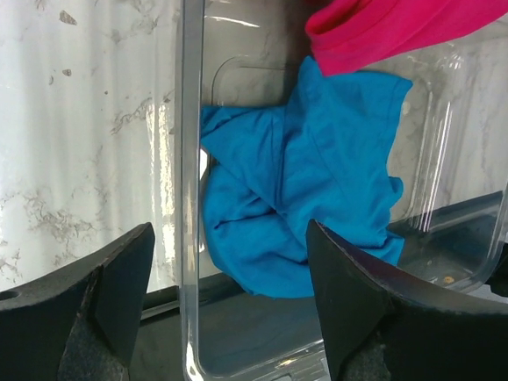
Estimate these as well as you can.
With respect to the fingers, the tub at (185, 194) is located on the left.
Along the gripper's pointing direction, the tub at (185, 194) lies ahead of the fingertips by 4.3 centimetres.
